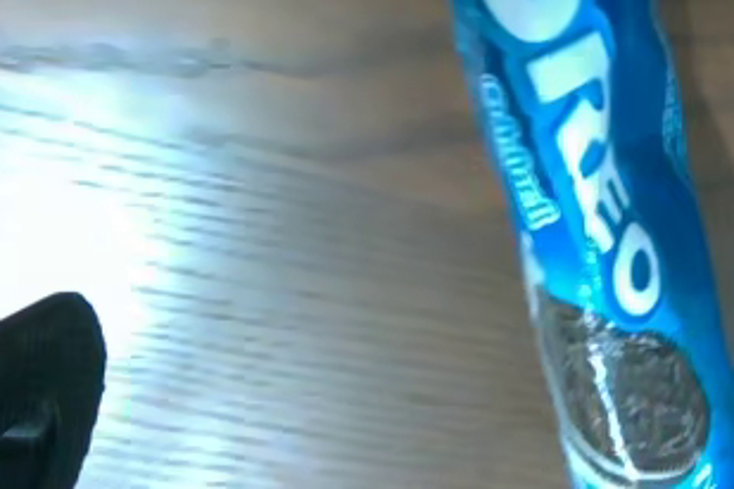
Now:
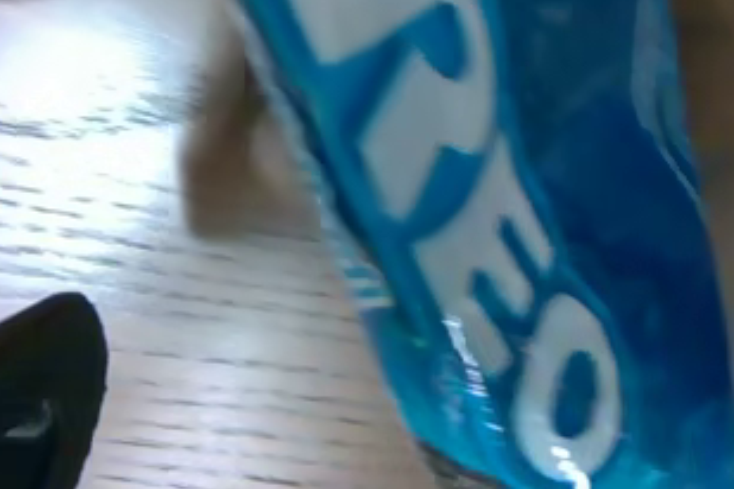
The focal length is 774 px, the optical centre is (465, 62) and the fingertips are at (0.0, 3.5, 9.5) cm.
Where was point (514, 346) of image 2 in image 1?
[615, 238]
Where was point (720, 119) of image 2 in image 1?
[705, 158]
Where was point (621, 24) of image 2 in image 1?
[660, 97]
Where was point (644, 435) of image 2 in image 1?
[670, 300]
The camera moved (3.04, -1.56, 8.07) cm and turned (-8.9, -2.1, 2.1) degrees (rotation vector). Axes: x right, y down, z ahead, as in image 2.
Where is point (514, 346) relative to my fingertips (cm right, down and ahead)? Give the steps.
Match in image 1: (615, 238)
Lens distortion: small
With the camera's turn undone = (615, 238) rotated by (8.9, 2.1, -2.1) degrees = (645, 110)
Shift in y = 110 - 346 = -236 px
Pixels from centre = 110 - 62 = 48 px
Depth = (focal length * move down - pixels from centre * move ahead) / shift = (774 * (-1.56) - 48 * 8.07) / (-236) = (-1207.44 - 387.36) / (-236) = -1594.8 / (-236) = 6.8 cm
Right of the camera = (x - centre x) * depth / focal length = (514 - 465) * 6.8 / 774 = 0.4 cm
Down from the camera = (y - centre y) * depth / focal length = (346 - 62) * 6.8 / 774 = 2.5 cm
Offset = (right, down, depth) - fingertips = (0.4, 2.5, 6.8) - (0.0, 3.5, 9.5) = (0.4, -1.0, -2.7) cm
Is that point where the fingertips would close? no
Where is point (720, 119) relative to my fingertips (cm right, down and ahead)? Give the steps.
Match in image 1: (705, 158)
Lens distortion: small
With the camera's turn undone = (705, 158) rotated by (8.9, 2.1, -2.1) degrees = (736, 28)
Shift in y = 28 - 119 = -91 px
Pixels from centre = 28 - 62 = -34 px
Depth = (focal length * move down - pixels from centre * move ahead) / shift = (774 * (-1.56) - (-34) * 8.07) / (-91) = (-1207.44 - (-274.38)) / (-91) = -933.06 / (-91) = 10.3 cm
Right of the camera = (x - centre x) * depth / focal length = (720 - 465) * 10.3 / 774 = 3.4 cm
Down from the camera = (y - centre y) * depth / focal length = (119 - 62) * 10.3 / 774 = 0.8 cm
Offset = (right, down, depth) - fingertips = (3.4, 0.8, 10.3) - (0.0, 3.5, 9.5) = (3.4, -2.7, 0.8) cm
Is that point where the fingertips would close? no
